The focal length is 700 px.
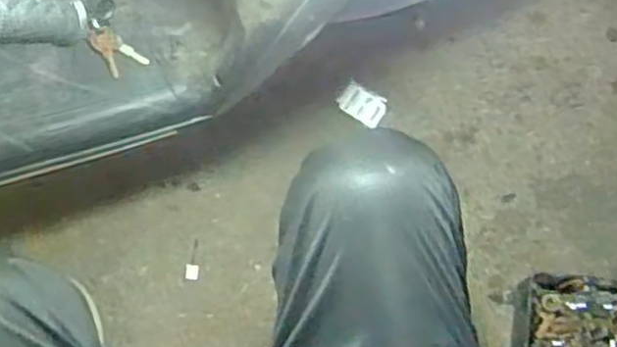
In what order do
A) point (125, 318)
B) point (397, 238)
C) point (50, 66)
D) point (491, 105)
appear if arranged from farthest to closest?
point (491, 105), point (125, 318), point (50, 66), point (397, 238)

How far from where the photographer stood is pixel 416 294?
55.6 centimetres

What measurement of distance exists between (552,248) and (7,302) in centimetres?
77.8

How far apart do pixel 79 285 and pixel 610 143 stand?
2.624 ft

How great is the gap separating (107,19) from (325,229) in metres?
0.369

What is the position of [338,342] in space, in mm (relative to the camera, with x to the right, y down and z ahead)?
(23, 133, 553)

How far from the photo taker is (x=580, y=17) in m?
1.113

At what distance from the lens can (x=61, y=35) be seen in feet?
1.475

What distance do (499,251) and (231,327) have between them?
0.405 meters

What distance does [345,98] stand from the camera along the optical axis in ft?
3.531

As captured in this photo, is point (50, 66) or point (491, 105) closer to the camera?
point (50, 66)

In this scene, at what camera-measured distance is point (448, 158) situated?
106.3 centimetres

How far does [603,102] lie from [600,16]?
0.482 feet

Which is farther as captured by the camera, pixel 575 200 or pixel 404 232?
pixel 575 200

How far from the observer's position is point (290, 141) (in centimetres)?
106.5

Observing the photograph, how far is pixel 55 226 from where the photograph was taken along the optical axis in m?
1.000

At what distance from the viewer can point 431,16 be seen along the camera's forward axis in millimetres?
1098

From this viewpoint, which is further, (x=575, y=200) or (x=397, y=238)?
(x=575, y=200)

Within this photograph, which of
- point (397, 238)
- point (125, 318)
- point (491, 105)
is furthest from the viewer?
point (491, 105)

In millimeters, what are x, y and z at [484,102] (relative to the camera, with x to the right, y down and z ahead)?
(267, -108, 1087)

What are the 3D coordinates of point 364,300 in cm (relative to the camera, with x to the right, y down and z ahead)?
(4.4, 10.0, 55.6)

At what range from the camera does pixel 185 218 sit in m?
1.031

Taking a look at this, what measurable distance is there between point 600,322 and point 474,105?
0.357 m
